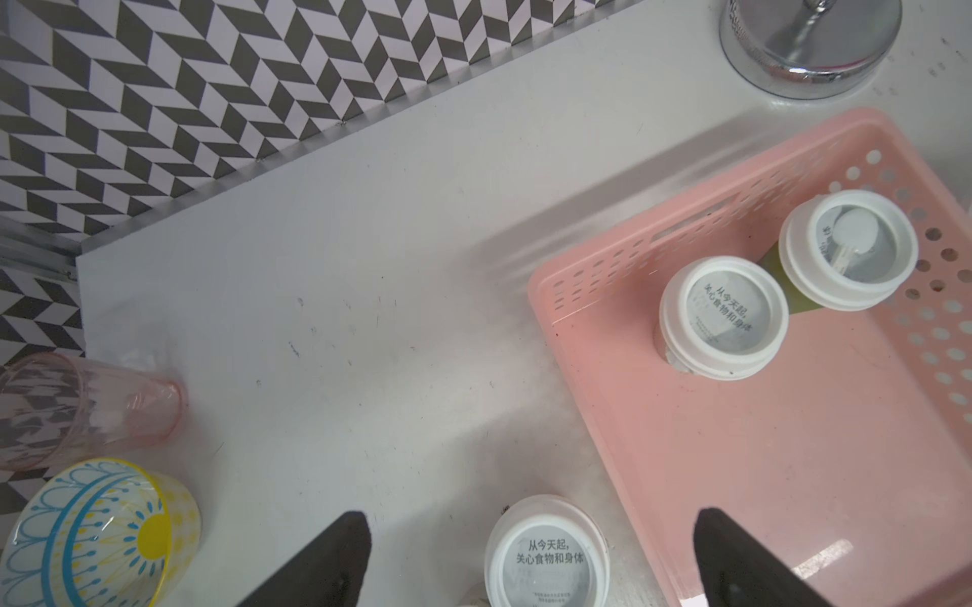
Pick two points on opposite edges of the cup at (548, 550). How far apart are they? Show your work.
Actual size ≈ 6.9 cm
Edges: (485, 550), (607, 550)
Apparent size = 607 − 485 = 122 px
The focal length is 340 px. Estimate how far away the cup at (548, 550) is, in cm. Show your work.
Distance = focal length × actual size ÷ apparent size = 340 × 6.9 ÷ 122 = 19.2 cm
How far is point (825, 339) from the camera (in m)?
0.269
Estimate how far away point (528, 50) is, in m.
0.364
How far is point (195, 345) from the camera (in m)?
0.318
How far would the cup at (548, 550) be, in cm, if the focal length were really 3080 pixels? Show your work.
Distance = focal length × actual size ÷ apparent size = 3080 × 6.9 ÷ 122 = 174.2 cm
